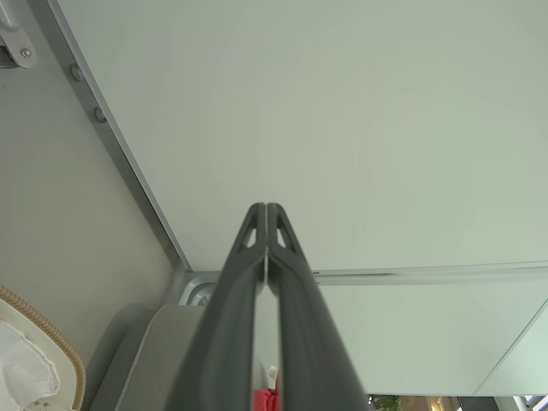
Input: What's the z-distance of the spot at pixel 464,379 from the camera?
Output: About 131 cm.
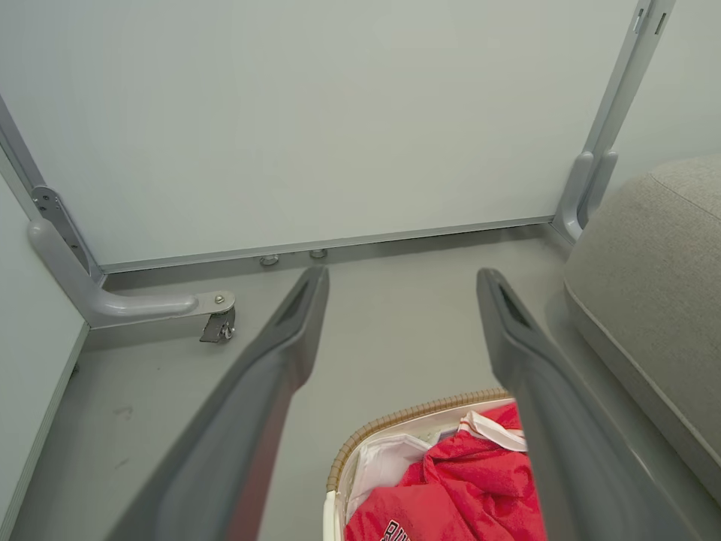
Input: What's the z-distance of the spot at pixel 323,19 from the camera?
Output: About 49 cm.
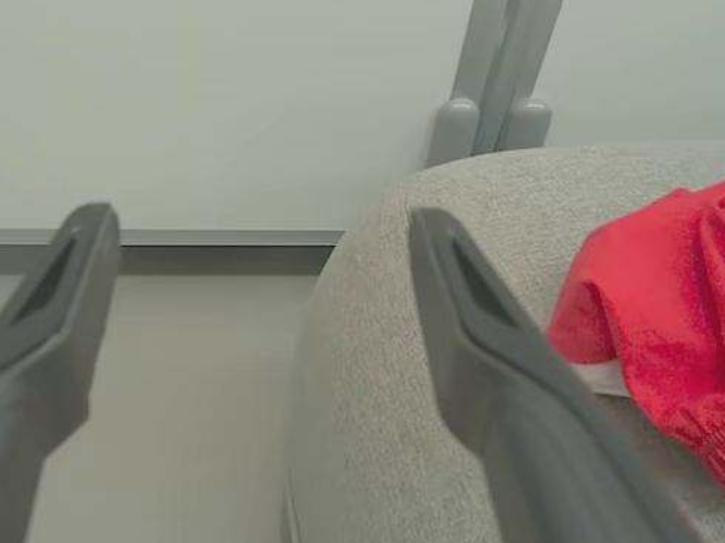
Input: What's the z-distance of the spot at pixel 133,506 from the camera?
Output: About 58 cm.
